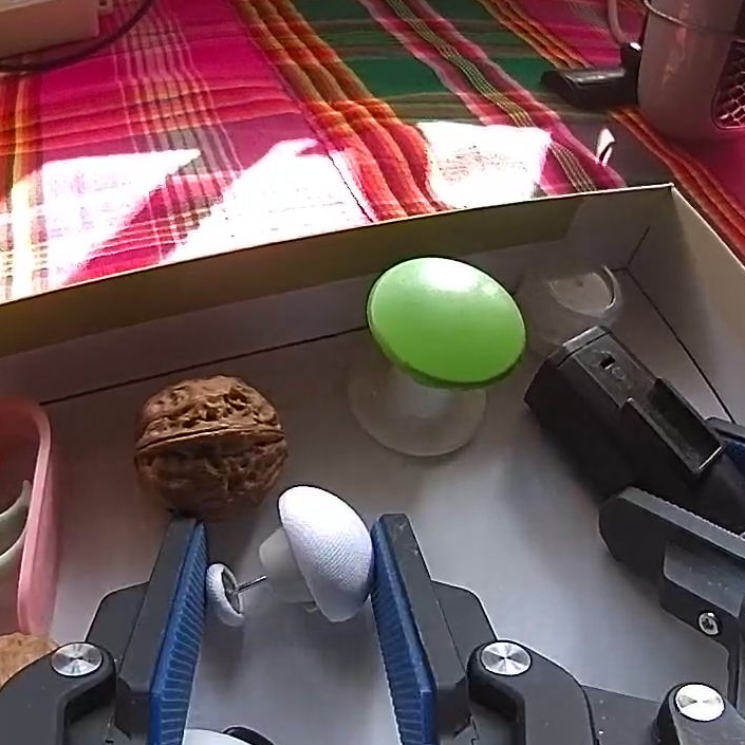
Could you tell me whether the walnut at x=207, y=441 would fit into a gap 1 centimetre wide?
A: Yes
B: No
B
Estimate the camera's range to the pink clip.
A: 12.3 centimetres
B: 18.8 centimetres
A
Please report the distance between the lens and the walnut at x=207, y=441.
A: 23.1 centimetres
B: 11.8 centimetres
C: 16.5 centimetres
B
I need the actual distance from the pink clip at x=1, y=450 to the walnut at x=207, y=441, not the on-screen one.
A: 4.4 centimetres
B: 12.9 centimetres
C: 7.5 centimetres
A
